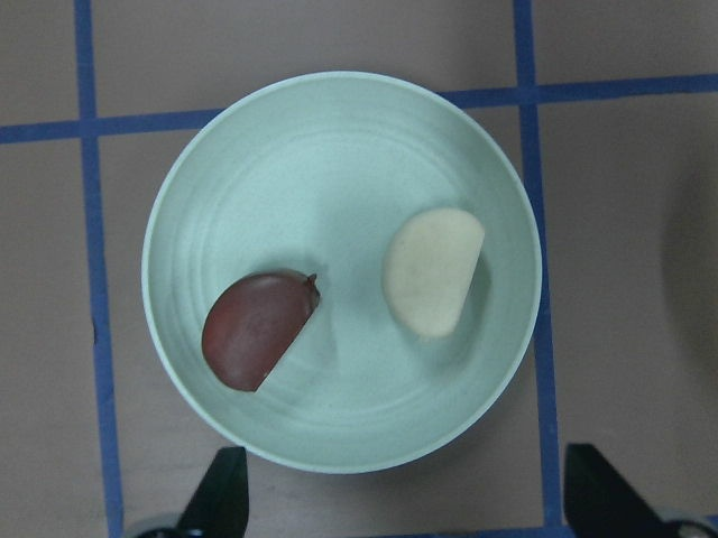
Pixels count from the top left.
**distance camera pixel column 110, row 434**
28.0 cm

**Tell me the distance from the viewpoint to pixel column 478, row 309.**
27.0 cm

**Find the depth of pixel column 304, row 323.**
25.5 cm

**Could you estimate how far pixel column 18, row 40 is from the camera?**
27.6 cm

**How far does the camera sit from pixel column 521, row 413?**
27.8 cm

